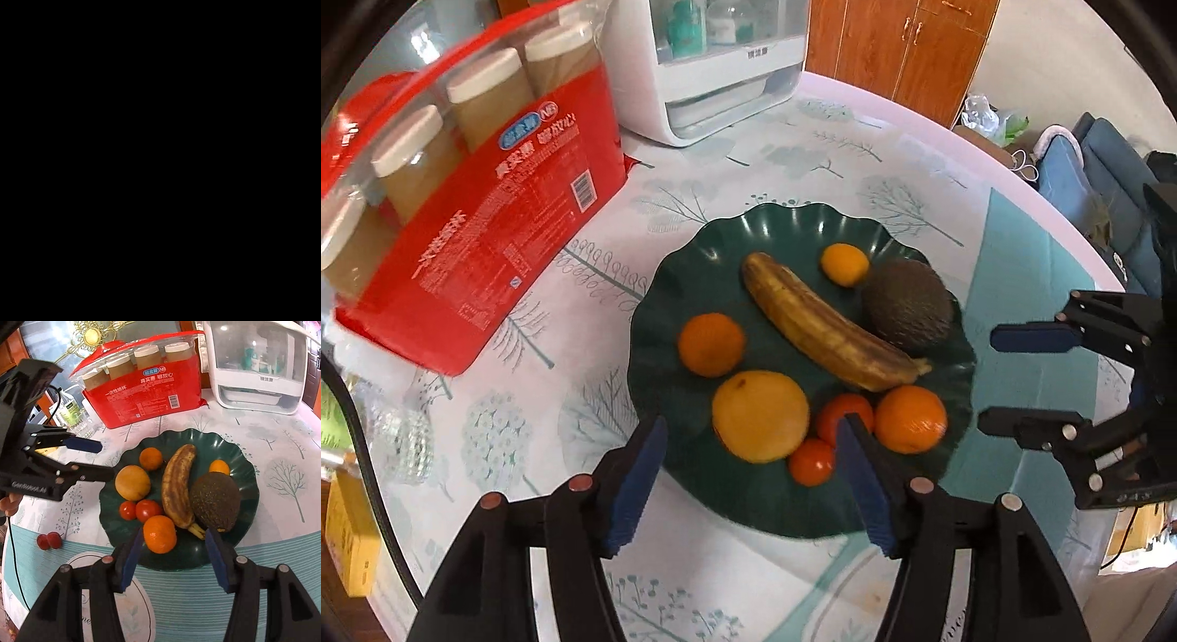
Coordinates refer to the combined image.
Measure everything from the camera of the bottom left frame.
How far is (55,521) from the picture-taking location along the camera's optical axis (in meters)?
0.27

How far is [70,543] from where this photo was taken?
23.0 centimetres

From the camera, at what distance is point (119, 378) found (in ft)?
0.90

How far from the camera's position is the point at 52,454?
0.48 meters

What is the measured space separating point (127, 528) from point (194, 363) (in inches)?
14.28

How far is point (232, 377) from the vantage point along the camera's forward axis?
0.811 feet

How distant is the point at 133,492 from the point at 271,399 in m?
0.40

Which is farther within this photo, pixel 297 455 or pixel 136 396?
pixel 136 396

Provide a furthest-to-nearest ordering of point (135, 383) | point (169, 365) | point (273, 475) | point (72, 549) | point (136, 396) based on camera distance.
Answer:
point (136, 396), point (135, 383), point (169, 365), point (72, 549), point (273, 475)

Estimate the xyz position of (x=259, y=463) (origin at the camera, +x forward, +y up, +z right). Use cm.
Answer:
(21.8, 3.3, 16.9)

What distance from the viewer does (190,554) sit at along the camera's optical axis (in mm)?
159

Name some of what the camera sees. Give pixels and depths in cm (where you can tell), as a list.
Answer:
- brown banana [178, 484]: 19.1 cm
- yellow round fruit [133, 483]: 20.8 cm
- white appliance [257, 365]
- dark green scalloped plate [245, 485]: 18.4 cm
- tree-print cloth [284, 482]: 18.6 cm
- avocado [215, 501]: 15.0 cm

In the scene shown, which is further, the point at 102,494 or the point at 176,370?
the point at 176,370

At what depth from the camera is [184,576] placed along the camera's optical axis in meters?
0.16

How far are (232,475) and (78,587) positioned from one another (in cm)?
22.3

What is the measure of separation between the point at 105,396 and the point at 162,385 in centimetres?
13.7

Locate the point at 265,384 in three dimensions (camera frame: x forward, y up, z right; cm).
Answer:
(22.3, 22.6, 22.7)

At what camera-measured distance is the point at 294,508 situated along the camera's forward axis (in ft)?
0.52
